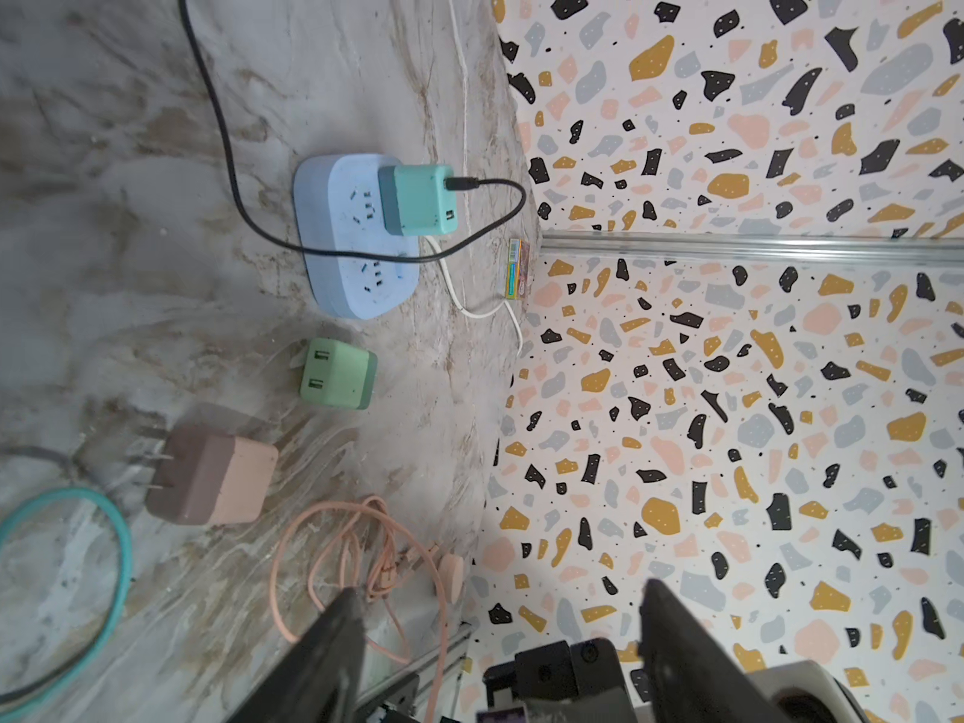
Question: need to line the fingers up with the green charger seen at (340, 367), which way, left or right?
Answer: left

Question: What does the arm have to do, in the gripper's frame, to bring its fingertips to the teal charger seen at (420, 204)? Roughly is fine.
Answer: left: 5 cm, up: 6 cm, forward: 22 cm

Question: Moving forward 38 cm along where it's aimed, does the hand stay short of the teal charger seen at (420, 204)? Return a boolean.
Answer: false

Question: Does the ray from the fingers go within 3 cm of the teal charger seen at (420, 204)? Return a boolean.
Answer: false

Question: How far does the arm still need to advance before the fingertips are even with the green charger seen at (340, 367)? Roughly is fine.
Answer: 18 cm

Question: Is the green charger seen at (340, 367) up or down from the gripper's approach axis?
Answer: down

